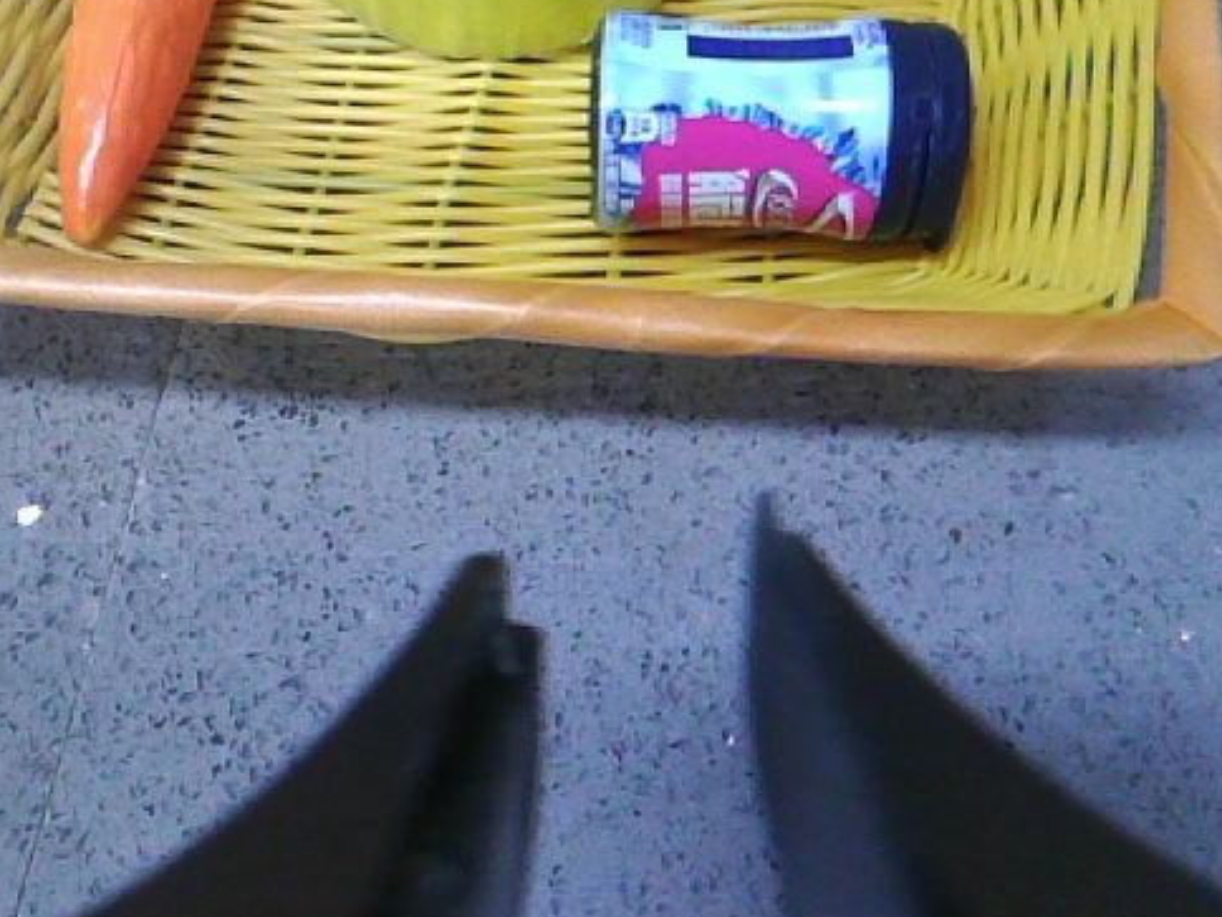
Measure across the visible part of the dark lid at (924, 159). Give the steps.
Real size: about 4.5 cm
Opposite edges: (920, 240), (931, 23)
Apparent size = sqrt((931 - 920)^2 + (240 - 23)^2) = 217 px
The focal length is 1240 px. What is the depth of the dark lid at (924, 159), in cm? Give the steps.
Depth = focal length * real size / apparent size = 1240 * 4.5 / 217 = 25.7 cm
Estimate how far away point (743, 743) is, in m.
0.243
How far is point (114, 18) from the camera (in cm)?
28.9
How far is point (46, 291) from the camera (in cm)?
21.6
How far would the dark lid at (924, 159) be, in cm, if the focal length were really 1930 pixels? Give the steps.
Depth = focal length * real size / apparent size = 1930 * 4.5 / 217 = 40.0 cm
